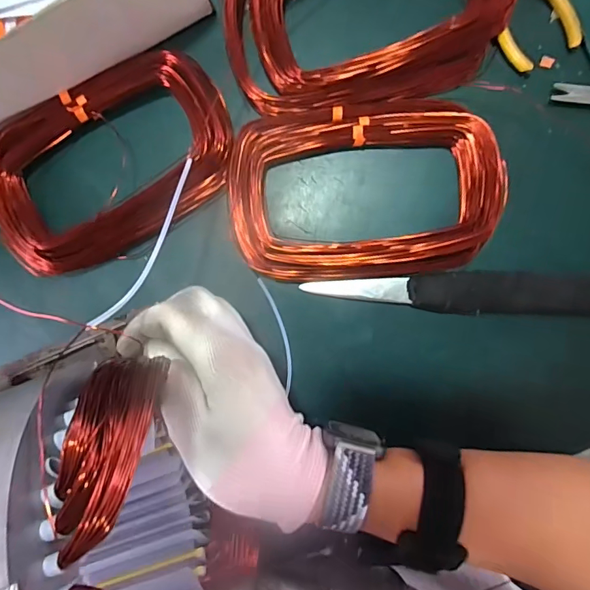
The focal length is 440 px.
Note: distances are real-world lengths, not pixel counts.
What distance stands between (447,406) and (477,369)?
0.106 ft

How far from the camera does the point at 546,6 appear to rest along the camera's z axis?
29.6 centimetres

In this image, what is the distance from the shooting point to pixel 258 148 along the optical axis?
296 mm

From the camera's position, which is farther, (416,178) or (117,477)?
(416,178)

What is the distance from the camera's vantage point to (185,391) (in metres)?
0.23

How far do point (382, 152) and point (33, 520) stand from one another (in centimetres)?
47.2

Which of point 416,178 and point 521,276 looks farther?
point 416,178

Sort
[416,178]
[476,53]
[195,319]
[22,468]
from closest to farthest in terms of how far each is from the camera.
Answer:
[22,468] → [195,319] → [476,53] → [416,178]

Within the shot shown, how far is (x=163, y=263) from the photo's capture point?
32.5 centimetres

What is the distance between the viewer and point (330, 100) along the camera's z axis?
298 millimetres

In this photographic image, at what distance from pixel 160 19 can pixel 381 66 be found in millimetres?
147

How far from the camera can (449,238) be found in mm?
297

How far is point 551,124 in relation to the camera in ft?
0.98

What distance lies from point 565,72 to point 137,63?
11.51 inches

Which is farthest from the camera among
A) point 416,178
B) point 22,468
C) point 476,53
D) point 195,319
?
point 416,178

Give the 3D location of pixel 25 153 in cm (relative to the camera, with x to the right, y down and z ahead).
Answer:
(-19.5, -10.2, 31.7)

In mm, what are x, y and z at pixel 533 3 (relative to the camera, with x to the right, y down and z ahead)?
(158, -193, 297)

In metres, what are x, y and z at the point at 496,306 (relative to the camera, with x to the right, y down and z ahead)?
(0.135, 0.007, 0.297)

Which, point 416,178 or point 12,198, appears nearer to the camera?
point 12,198

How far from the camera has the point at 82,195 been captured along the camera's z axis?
1.132ft

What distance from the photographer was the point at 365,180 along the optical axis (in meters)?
0.52

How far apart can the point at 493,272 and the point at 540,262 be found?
0.03 m

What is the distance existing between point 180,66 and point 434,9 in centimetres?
17.4
